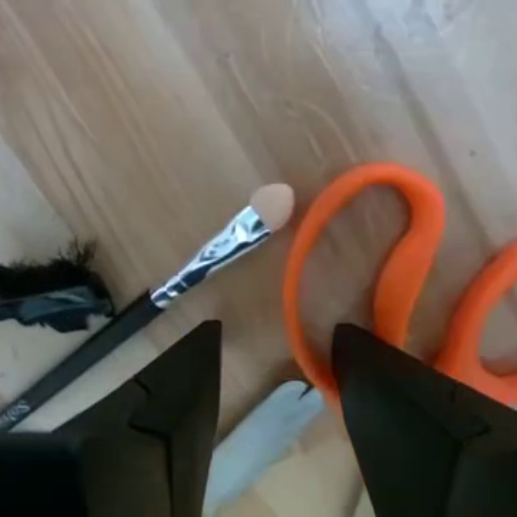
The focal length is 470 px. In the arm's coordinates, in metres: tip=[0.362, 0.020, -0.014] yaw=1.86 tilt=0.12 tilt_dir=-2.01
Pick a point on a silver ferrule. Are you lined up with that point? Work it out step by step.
Silver ferrule: pixel (246, 231)
Going straight down, the gripper lands at: (282, 340)
Gap right in the picture: about -0.009 m
Gap up in the picture: about 0.026 m
Picture right, in the arm's axes = (cos(yaw), sin(yaw)) = (cos(1.86), sin(1.86)) = (-0.285, 0.958)
Picture up, in the arm's axes = (-sin(yaw), cos(yaw)) = (-0.958, -0.285)
Move = gap right * picture right + gap up * picture up = -0.009 * (-0.285, 0.958) + 0.026 * (-0.958, -0.285) = (-0.022, -0.016) m
New position = tip + move = (0.362, 0.020) + (-0.022, -0.016) = (0.340, 0.004) m
Length of the move = sqrt((-0.022)^2 + (-0.016)^2) = 0.027 m
Lined up (within 0.02 m)? 0.027 >= 0.02, so no
